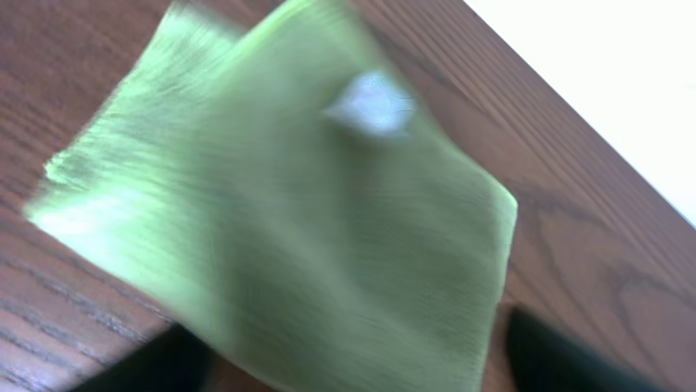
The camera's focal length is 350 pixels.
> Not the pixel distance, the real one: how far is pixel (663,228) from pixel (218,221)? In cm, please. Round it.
34
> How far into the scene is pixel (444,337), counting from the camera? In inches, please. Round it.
7
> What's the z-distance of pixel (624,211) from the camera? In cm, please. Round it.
27
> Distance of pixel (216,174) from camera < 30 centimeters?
Yes.
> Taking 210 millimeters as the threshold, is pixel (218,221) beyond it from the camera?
No.
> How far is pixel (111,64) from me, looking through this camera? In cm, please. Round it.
15
